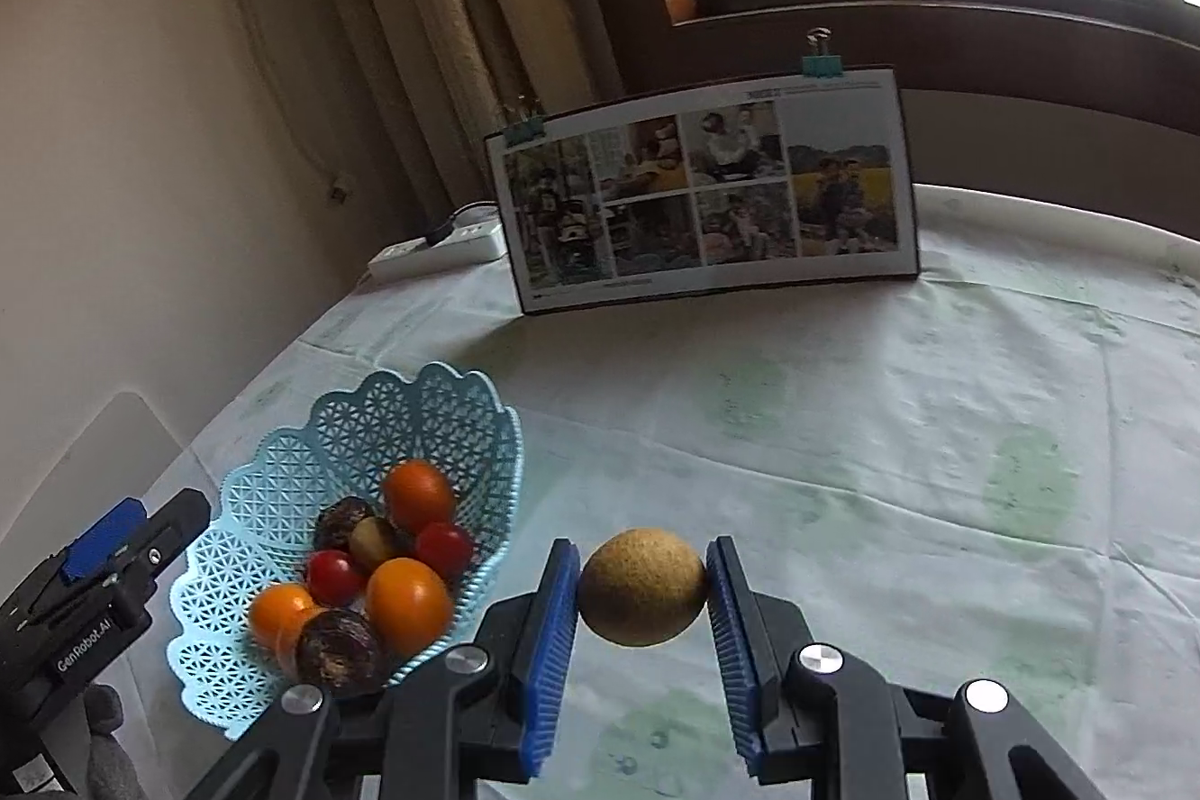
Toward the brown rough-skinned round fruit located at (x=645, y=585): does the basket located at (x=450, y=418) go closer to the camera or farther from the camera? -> Closer.
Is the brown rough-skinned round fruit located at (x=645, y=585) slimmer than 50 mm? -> Yep.
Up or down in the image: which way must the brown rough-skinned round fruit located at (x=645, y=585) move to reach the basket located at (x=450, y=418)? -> Up.
